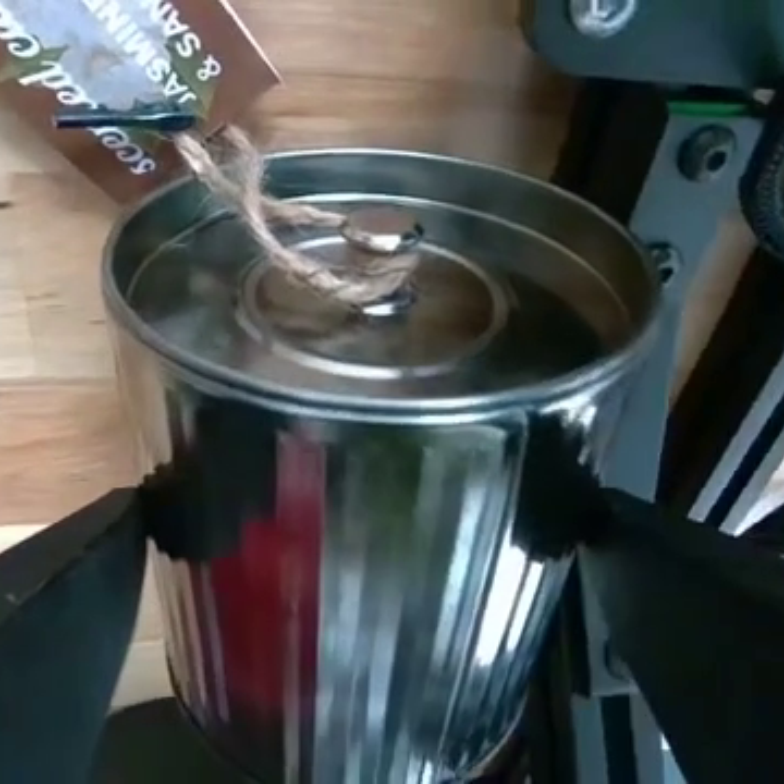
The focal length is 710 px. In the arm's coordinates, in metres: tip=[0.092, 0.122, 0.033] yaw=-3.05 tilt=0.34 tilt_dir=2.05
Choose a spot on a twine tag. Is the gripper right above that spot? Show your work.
Twine tag: pixel (112, 66)
Going straight down, the gripper lands at: (380, 512)
Error right in the image ≈ -0.035 m
Error up in the image ≈ 0.055 m
Image right, in the arm's axes = (cos(yaw), sin(yaw)) = (cos(-3.05), sin(-3.05)) = (-0.996, -0.091)
Image up, in the arm's axes = (-sin(yaw), cos(yaw)) = (0.091, -0.996)
Move = error right × image right + error up × image up = -0.035 × (-0.996, -0.091) + 0.055 × (0.091, -0.996) = (0.040, -0.052) m
Target = tip + move = (0.092, 0.122) + (0.040, -0.052) = (0.132, 0.070) m
Distance to move = √(0.040² + (-0.052)²) = 0.066 m
Lined up (within 0.02 m)? 0.066 ≥ 0.02, so no
